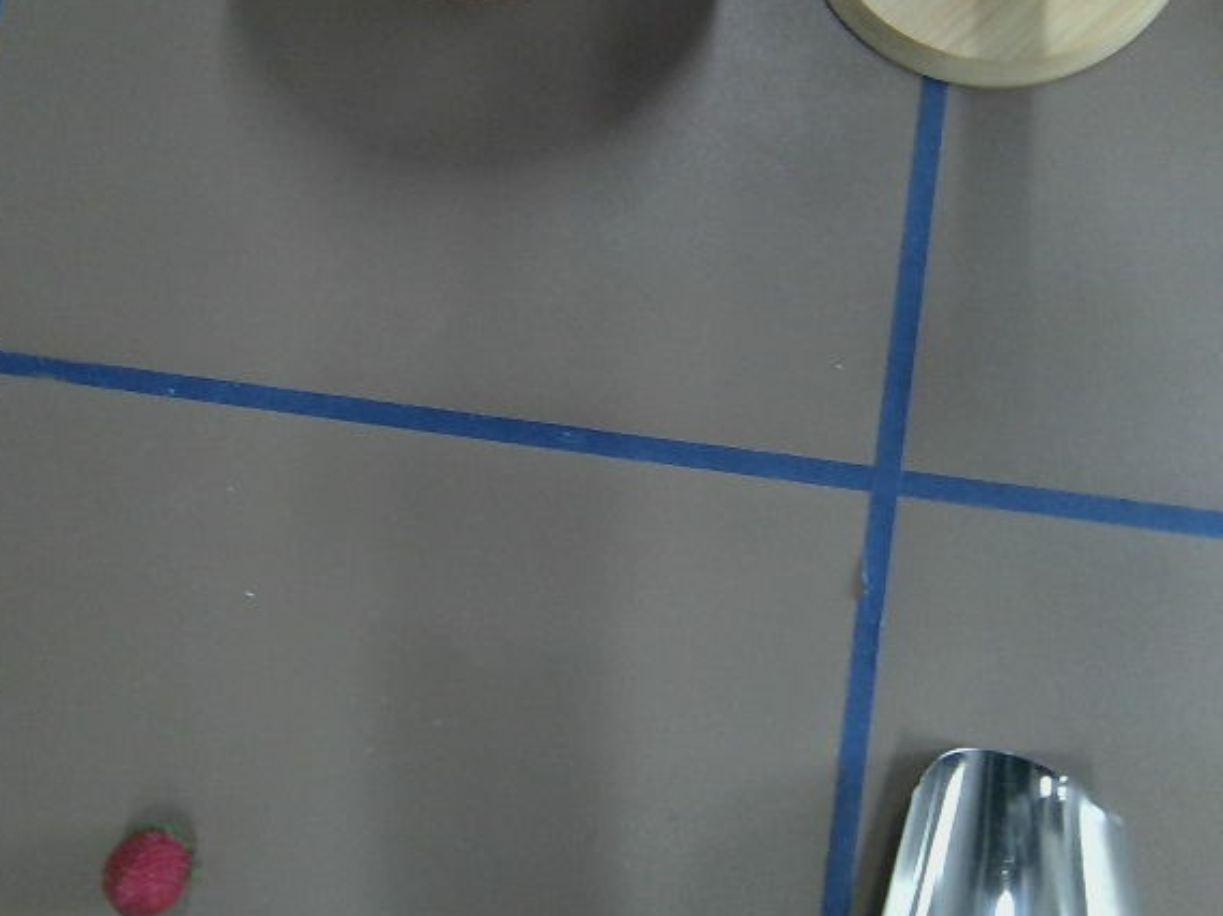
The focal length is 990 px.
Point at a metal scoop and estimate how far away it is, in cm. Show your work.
Position in the image: (1006, 867)
Endpoints: (893, 860), (1127, 860)
Apparent span = 1127 - 893 = 234 px
True span ≈ 8.8 cm
Depth = focal length × true span / apparent span = 990 × 8.8 / 234 = 37.2 cm
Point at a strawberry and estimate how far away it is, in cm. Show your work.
Position in the image: (147, 876)
Endpoints: (117, 846), (174, 903)
Apparent span = √((174 - 117)² + (903 - 846)²) = 81 px
True span ≈ 3.1 cm
Depth = focal length × true span / apparent span = 990 × 3.1 / 81 = 37.9 cm
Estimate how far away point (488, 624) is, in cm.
39.0
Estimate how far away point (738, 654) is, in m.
0.379
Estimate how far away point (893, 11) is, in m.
0.380
